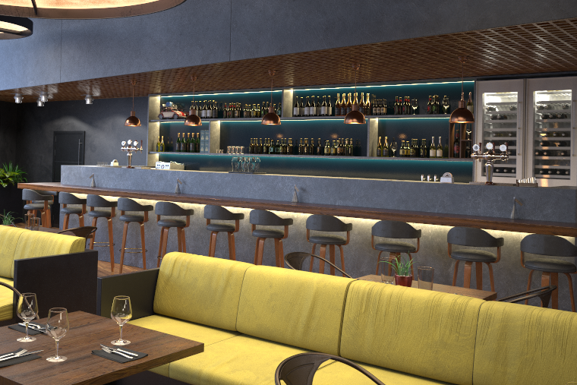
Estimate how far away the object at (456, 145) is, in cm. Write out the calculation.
Endpoints: (456, 130), (456, 158)
Physical size ≈ 36.4 cm
Size in the image = 158 − 130 = 28 px
Focal length ≈ 670 px
Distance = focal length × physical size / size in the image = 670 × 36.4 / 28 = 871.0 cm
